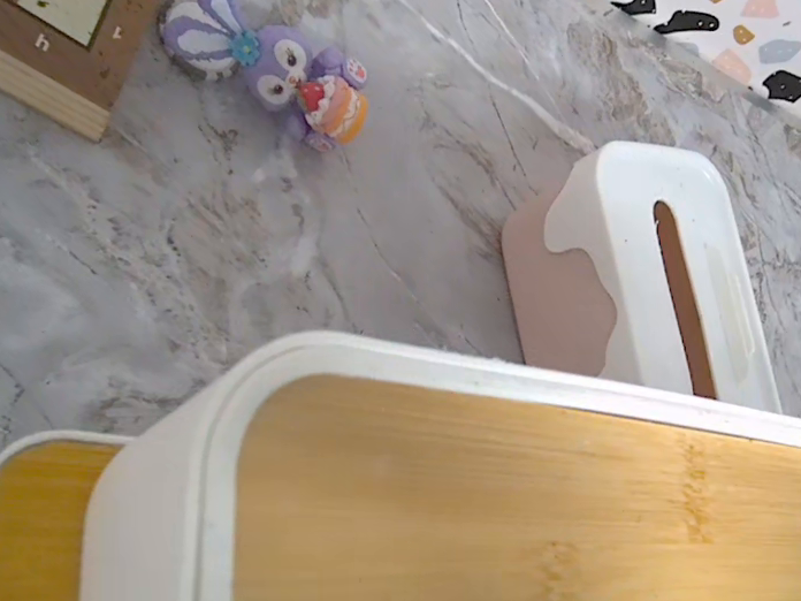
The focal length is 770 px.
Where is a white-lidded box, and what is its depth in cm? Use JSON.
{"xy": [654, 260], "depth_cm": 42.6}
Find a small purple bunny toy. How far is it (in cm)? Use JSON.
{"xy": [266, 62], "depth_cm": 36.4}
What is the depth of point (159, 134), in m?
0.350
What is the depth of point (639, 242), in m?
0.420
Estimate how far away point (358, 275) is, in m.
0.405
